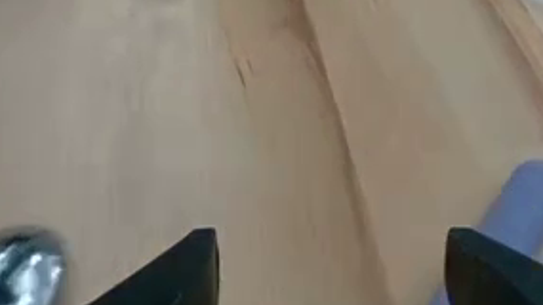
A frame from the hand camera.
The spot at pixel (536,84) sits 9 inches from the camera.
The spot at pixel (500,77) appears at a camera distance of 9 inches.
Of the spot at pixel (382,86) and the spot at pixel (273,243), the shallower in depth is the spot at pixel (273,243).
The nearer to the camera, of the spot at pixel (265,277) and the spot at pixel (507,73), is the spot at pixel (265,277).
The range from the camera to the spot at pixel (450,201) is 8 inches.
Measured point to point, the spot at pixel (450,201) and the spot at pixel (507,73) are 3 inches apart.
